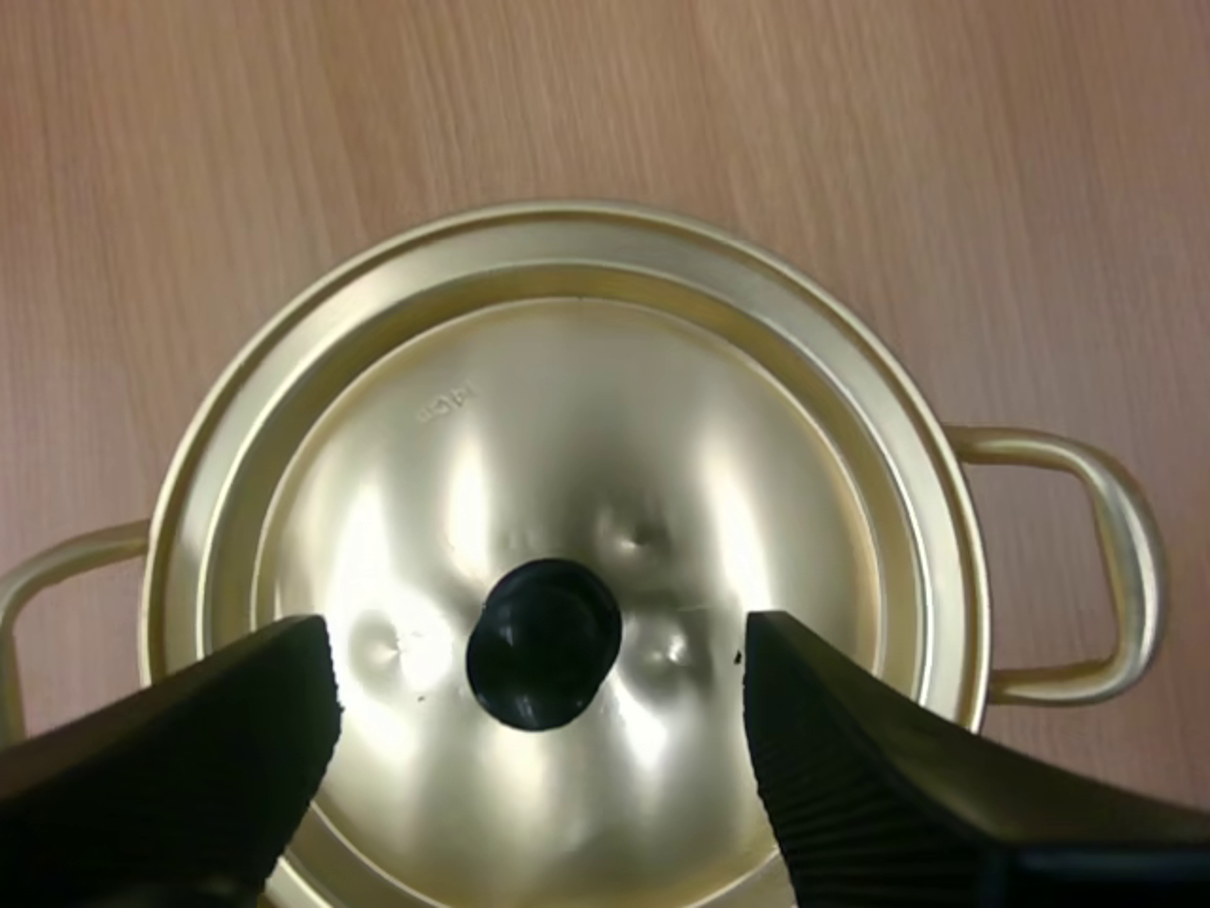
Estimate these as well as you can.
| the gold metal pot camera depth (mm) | 157 |
